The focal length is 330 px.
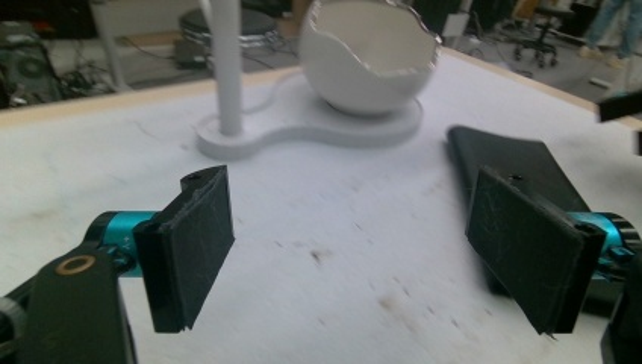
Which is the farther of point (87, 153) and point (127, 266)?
point (87, 153)

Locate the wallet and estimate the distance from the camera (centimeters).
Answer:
[515, 163], 29.2 centimeters

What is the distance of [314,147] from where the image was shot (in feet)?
1.005

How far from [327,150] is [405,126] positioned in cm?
9.0

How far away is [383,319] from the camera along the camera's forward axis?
0.592 ft

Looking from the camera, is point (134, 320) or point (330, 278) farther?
point (330, 278)

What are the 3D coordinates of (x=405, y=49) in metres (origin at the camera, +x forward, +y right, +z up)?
(0.351, 0.090, 0.142)

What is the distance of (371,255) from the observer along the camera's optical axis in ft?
0.705

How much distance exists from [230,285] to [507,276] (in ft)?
0.478

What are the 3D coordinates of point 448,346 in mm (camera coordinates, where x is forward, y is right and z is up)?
(173, 68, -87)

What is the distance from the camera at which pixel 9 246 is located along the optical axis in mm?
188

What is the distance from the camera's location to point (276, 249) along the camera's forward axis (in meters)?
0.210

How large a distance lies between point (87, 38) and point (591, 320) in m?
2.896

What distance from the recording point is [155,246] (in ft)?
0.215

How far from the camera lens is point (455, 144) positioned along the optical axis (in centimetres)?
31.3

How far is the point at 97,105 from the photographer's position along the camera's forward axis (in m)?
0.324

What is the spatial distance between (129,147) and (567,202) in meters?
0.358

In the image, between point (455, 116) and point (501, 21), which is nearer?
point (455, 116)
